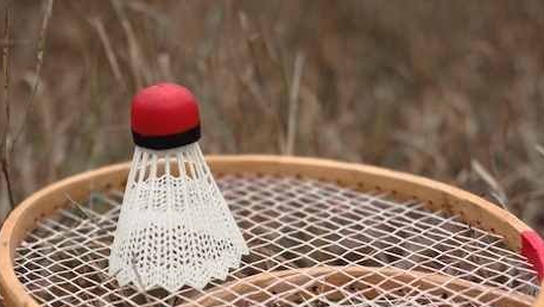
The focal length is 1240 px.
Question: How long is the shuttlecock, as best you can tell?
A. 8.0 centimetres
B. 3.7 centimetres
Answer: A. 8.0 centimetres

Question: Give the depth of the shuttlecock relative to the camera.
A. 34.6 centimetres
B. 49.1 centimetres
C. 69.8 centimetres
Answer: B. 49.1 centimetres

